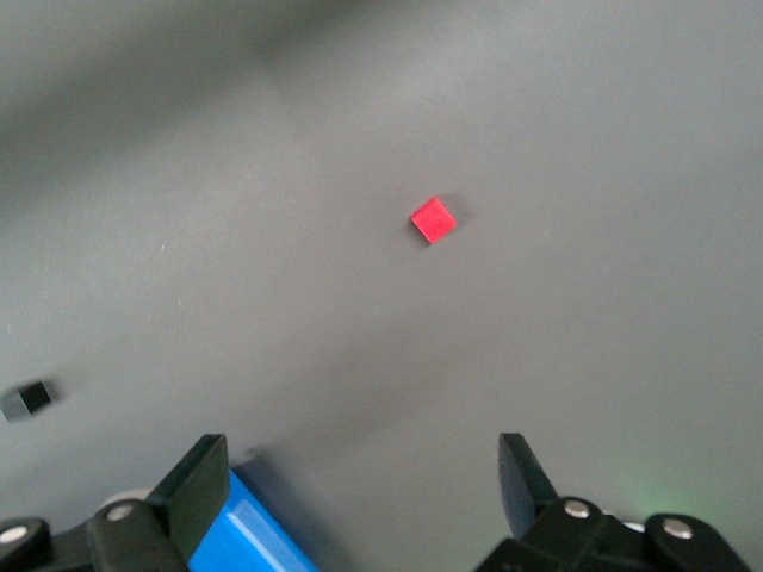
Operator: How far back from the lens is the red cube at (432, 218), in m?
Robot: It's roughly 0.520 m from the lens.
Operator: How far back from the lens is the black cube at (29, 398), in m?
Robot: It's roughly 0.599 m from the lens.
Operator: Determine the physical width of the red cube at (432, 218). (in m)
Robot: That'd be about 0.040 m.
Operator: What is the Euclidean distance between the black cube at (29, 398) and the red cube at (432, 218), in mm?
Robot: Best guess: 570 mm.
